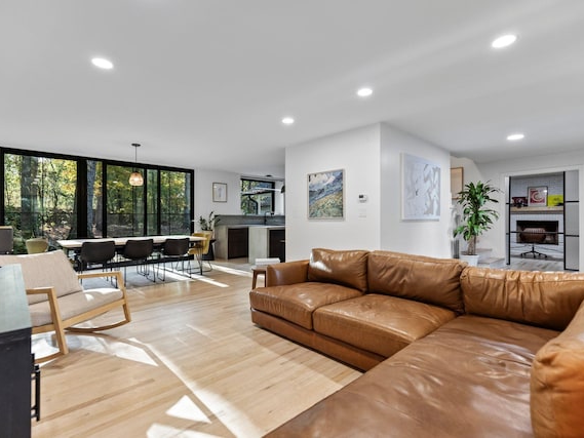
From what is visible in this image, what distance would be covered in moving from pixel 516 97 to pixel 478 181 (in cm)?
413

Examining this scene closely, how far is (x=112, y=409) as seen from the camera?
1.77 m

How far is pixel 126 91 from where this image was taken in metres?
3.12

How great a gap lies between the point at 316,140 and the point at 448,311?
11.4 feet

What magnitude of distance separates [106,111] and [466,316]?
4332 millimetres

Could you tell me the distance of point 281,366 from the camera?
2268mm

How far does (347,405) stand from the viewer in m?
1.14

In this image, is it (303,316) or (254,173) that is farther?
(254,173)

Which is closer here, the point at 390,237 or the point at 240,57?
the point at 240,57

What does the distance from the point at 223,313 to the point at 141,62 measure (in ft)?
8.68

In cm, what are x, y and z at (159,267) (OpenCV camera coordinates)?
(-297, 108, 679)

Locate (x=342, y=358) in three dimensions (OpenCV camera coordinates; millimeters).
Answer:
(373, 1038, 2253)

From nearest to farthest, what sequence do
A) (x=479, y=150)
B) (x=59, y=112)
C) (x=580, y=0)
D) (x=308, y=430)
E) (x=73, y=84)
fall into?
(x=308, y=430) → (x=580, y=0) → (x=73, y=84) → (x=59, y=112) → (x=479, y=150)

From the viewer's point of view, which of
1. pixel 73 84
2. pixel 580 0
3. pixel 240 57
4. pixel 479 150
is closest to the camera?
pixel 580 0

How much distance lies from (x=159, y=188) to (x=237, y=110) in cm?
469

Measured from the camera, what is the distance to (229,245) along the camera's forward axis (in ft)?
26.2

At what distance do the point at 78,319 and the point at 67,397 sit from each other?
0.70 metres

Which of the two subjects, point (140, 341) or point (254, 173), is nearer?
point (140, 341)

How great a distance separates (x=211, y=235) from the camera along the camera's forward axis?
7679 mm

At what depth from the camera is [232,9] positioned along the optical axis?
191cm

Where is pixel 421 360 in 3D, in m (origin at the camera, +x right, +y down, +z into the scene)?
(0.63, 0.69, 1.48)

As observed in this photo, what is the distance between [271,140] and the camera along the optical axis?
16.7 feet

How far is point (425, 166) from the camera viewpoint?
16.4 ft
